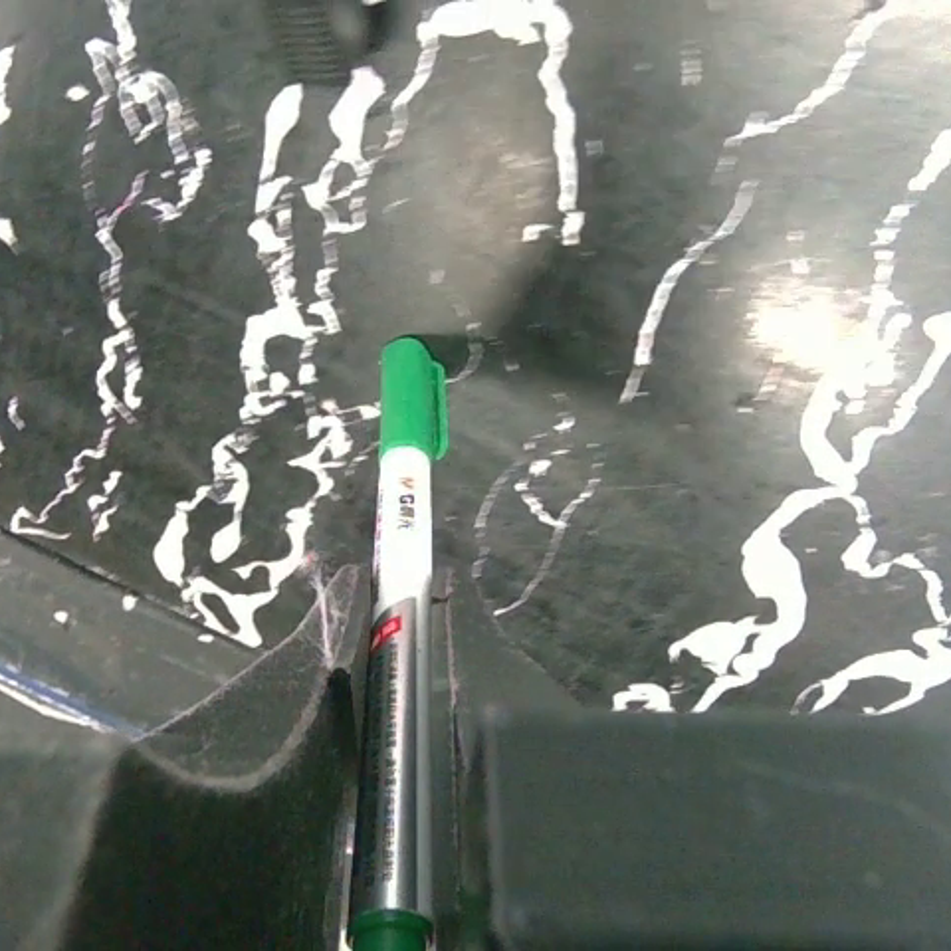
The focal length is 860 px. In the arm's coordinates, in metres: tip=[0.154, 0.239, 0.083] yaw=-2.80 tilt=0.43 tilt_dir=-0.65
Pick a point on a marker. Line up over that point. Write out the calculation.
Marker: at (395, 793)
Where the gripper would land: (432, 529)
Offset right in the picture: about 0.012 m, ignoring height (the point only appears left of the landing spot because of the viewpoint)
Offset up in the picture: about 0.003 m
Picture right, in the arm's axes = (cos(yaw), sin(yaw)) = (cos(-2.80), sin(-2.80)) = (-0.942, -0.335)
Picture up, in the arm's axes = (-sin(yaw), cos(yaw)) = (0.335, -0.942)
Move = offset right * picture right + offset up * picture up = 0.012 * (-0.942, -0.335) + 0.003 * (0.335, -0.942) = (-0.010, -0.007) m
New position = tip + move = (0.154, 0.239) + (-0.010, -0.007) = (0.144, 0.232) m
Length of the move = sqrt((-0.010)^2 + (-0.007)^2) = 0.012 m
Already lined up (within 0.02 m)? 0.012 < 0.02, so yes
